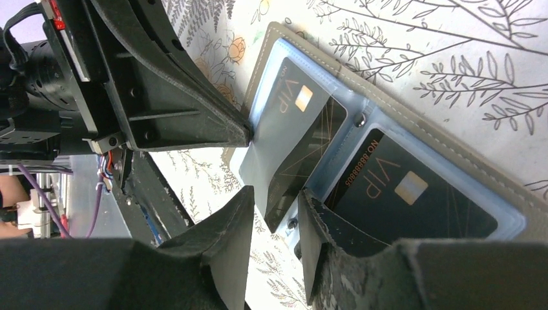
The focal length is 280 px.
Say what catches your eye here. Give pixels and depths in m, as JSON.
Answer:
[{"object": "tilted dark card", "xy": [310, 155], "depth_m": 0.140}, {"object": "grey VIP card", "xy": [287, 103], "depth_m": 0.151}]

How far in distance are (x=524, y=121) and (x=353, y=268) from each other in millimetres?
89

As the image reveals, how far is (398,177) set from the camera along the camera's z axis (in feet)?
0.37

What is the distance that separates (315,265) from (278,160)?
8.6 cm

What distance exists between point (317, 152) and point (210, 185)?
12.2 cm

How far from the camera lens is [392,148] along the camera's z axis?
4.48 inches

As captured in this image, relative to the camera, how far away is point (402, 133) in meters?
0.11

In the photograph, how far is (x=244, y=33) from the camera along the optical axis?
0.19 meters

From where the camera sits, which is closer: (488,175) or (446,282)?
(446,282)

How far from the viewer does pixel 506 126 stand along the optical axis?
0.311 ft

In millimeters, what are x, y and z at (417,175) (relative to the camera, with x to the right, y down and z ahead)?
(54, 7, 107)

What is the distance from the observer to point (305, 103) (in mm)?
141

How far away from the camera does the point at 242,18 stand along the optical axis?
7.51 inches

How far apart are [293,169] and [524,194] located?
3.67 inches

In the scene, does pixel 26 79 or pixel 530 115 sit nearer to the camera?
pixel 530 115

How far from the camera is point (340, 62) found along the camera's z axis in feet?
0.45

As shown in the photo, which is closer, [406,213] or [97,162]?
[406,213]

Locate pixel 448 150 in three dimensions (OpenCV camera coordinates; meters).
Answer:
(0.065, -0.003, 0.104)
